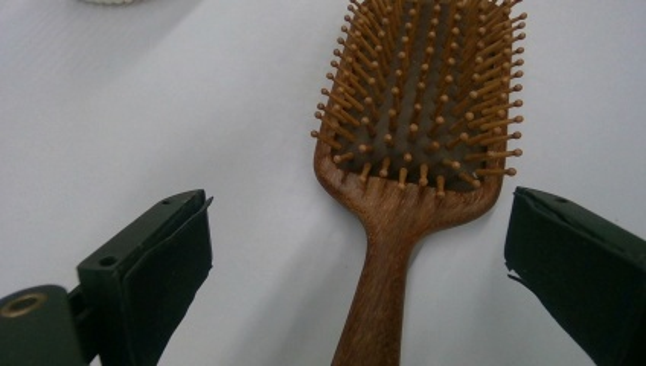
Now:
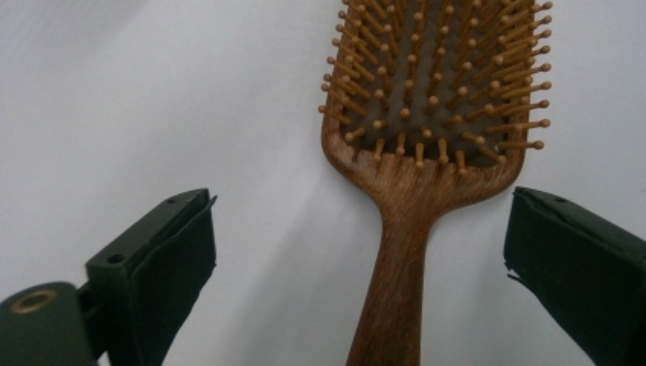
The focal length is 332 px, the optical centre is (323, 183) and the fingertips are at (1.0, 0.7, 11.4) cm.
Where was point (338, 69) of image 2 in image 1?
[332, 99]
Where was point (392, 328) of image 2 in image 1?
[372, 342]
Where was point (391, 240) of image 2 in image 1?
[374, 258]
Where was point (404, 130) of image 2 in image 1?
[389, 155]
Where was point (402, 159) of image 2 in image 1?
[388, 182]
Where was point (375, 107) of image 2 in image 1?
[363, 134]
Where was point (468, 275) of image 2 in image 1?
[449, 297]
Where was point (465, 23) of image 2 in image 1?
[445, 62]
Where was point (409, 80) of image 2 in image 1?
[392, 109]
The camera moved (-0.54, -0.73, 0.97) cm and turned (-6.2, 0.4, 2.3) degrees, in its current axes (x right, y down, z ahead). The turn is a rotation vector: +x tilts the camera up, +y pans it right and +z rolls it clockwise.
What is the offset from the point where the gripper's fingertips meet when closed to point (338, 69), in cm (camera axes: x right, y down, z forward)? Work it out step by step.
Match in image 1: (332, 99)
Lens distortion: small, but the point shifts too little to triangulate reliably
Depth ≈ 13.6 cm
Right of the camera = (x − centre x) × depth / focal length = (338 − 323) × 13.6 / 332 = 0.6 cm
Down from the camera = (y − centre y) × depth / focal length = (69 − 183) × 13.6 / 332 = -4.7 cm
From the fingertips = (right, down, depth) − fingertips = (0.6, -4.7, 13.6) − (1.0, 0.7, 11.4) = (-0.4, -5.4, 2.2) cm
Would closing now pinch that exact spot? no
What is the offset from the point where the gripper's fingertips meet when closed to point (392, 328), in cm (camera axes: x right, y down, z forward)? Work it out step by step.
Match in image 1: (372, 342)
Lens distortion: small
Corrected for the turn = (372, 342) rotated by (6.2, -0.4, -2.3) degrees = (373, 298)
Parallax in y = 298 − 328 = -30 px
Pixels from centre = 298 − 183 = 115 px
Depth = (focal length × move down − pixels from centre × move ahead) / parallax = (332 × (-0.73) − 115 × 0.97) / (-30) = (-242.36 − 111.55) / (-30) = -353.91 / (-30) = 11.8 cm
Right of the camera = (x − centre x) × depth / focal length = (392 − 323) × 11.8 / 332 = 2.5 cm
Down from the camera = (y − centre y) × depth / focal length = (328 − 183) × 11.8 / 332 = 5.2 cm
From the fingertips = (right, down, depth) − fingertips = (2.5, 5.2, 11.8) − (1.0, 0.7, 11.4) = (1.5, 4.5, 0.4) cm
Would closing now pinch that exact spot? no
